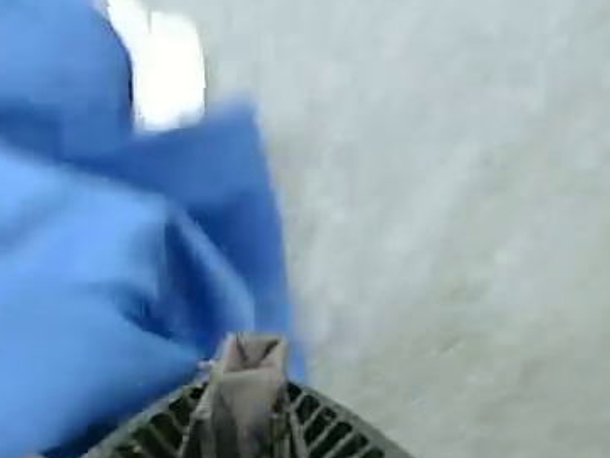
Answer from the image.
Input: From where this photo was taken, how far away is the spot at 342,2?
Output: 26.7 centimetres
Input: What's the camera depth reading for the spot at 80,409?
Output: 17.2 centimetres
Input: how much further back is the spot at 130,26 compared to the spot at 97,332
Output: 7.7 centimetres
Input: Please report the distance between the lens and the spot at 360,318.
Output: 25.4 centimetres
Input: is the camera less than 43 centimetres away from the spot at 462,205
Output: Yep
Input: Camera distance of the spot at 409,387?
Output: 25.3 centimetres
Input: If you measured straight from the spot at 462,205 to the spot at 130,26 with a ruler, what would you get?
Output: 12.5 centimetres
